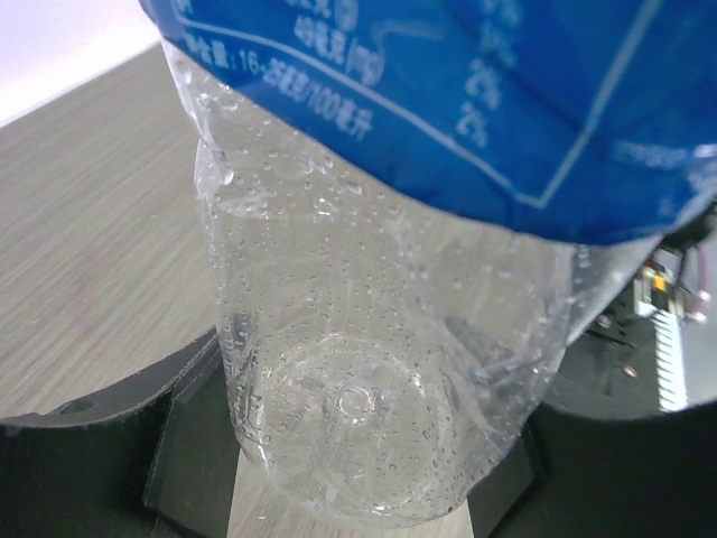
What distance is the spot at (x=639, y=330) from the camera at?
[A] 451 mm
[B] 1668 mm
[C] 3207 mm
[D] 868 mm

[A]

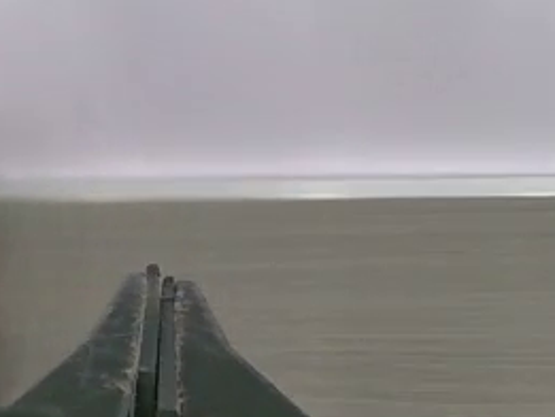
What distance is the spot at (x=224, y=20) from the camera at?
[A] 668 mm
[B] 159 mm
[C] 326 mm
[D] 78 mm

[A]

